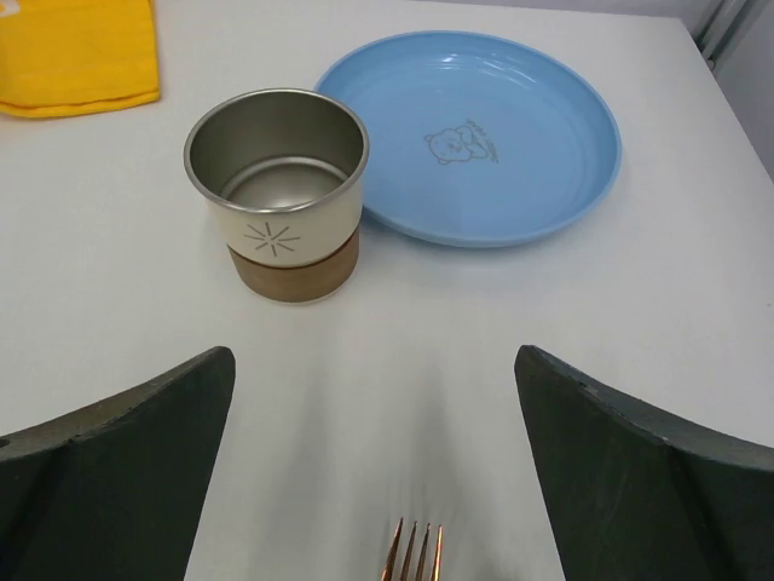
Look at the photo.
Q1. Which direction, right or left, would the cup travel in this view if relocated farther from the gripper on the same side?
A1. left

Q2. Relative to the yellow cloth at <76, 57>, is the camera's pointing error a leftward one?
A2. no

Q3. If the gripper must avoid moving toward the cup, should it shift right or left in the camera image?
A3. right

